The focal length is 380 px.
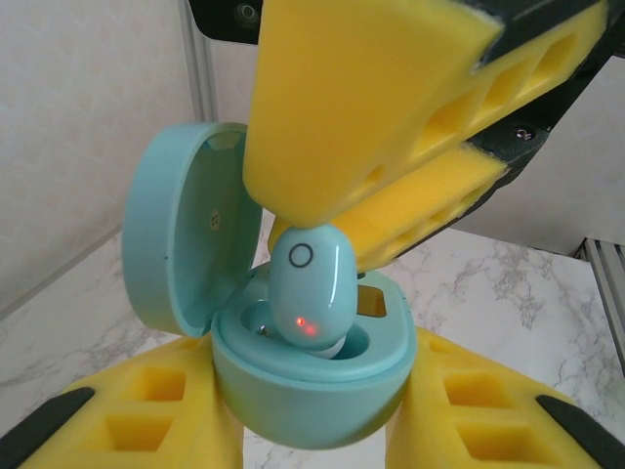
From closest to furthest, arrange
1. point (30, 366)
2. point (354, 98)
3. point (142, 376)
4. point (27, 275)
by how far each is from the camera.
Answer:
point (354, 98), point (142, 376), point (30, 366), point (27, 275)

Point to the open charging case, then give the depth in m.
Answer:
[312, 390], 0.063 m

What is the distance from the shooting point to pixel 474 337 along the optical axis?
0.468 meters

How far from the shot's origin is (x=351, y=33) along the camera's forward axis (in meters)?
0.049

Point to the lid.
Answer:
(181, 234)

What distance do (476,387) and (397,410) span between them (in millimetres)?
16

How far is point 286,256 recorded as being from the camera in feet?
0.210

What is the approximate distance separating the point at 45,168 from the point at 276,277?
0.556m

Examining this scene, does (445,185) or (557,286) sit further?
(557,286)

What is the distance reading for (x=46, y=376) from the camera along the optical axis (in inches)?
15.90

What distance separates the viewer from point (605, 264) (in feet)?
1.941

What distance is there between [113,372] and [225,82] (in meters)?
0.744

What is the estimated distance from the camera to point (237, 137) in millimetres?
78

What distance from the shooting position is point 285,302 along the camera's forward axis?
0.064 meters

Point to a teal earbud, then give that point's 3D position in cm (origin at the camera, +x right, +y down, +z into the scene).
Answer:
[308, 292], at (0.0, 1.0, 6.3)

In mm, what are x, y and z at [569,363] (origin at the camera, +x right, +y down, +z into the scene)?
(303, 151, 442)

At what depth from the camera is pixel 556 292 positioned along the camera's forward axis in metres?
0.536

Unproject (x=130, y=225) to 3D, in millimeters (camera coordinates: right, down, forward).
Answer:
(-30, -1, 63)

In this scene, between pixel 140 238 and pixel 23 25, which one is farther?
pixel 23 25

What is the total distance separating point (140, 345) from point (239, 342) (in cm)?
42.7
